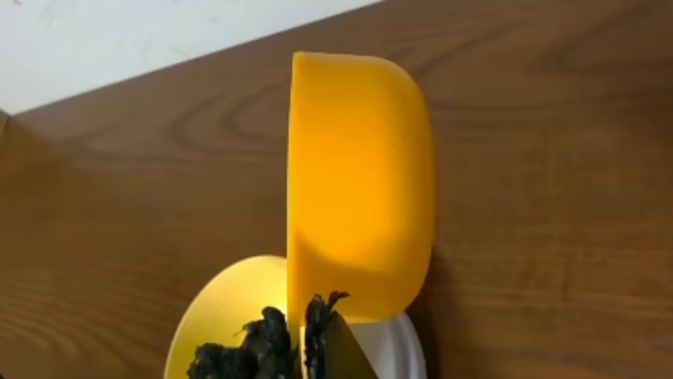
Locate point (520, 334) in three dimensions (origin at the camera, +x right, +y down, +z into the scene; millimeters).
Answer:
(98, 77, 329)

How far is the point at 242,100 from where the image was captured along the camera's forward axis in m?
0.589

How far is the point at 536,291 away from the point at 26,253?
2.058 ft

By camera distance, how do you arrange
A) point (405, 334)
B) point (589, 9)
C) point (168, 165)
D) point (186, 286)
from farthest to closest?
point (168, 165) → point (186, 286) → point (589, 9) → point (405, 334)

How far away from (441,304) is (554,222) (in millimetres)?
81

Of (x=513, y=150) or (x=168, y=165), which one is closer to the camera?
(x=513, y=150)

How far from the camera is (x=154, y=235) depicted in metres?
0.567

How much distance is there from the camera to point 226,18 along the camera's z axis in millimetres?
596

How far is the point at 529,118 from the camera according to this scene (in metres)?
0.388

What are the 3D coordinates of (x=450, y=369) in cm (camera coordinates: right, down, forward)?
(6.3, 10.0, 34.2)

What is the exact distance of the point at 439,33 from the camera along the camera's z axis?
471 millimetres

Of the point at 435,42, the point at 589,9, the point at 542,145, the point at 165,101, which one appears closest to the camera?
the point at 542,145

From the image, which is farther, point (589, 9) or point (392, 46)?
point (392, 46)

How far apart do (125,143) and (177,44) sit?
0.454 ft

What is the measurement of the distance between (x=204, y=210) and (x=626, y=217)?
0.349 metres

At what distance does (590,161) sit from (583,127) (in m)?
0.025

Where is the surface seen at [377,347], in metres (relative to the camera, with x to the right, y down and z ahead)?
(0.022, 0.085, 0.326)

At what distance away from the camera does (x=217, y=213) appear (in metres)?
0.527

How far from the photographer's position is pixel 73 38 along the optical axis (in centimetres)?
70.3

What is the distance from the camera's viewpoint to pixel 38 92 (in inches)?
34.64

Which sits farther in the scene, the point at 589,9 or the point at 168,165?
the point at 168,165

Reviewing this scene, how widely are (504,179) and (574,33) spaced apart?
0.113 meters

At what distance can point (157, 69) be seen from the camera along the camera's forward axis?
731mm
